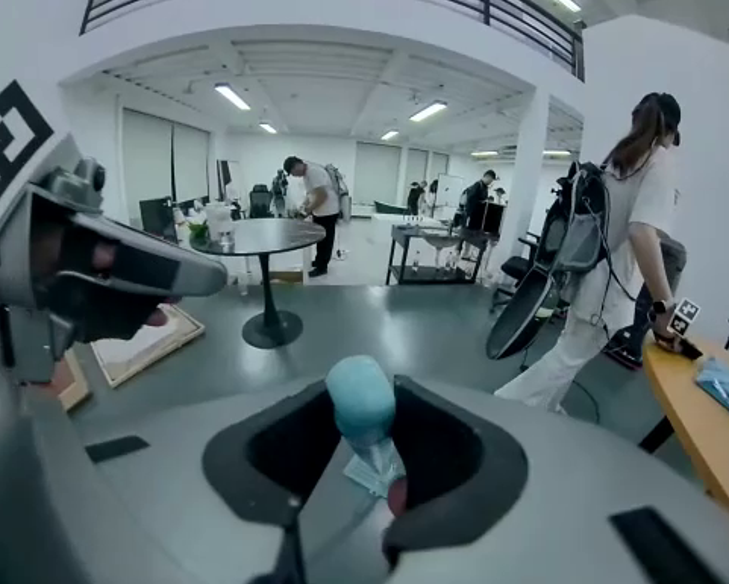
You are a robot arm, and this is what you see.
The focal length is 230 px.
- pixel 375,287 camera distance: 8ft
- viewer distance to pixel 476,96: 8ft
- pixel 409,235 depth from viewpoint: 7ft
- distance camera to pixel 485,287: 8ft
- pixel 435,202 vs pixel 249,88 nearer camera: pixel 249,88
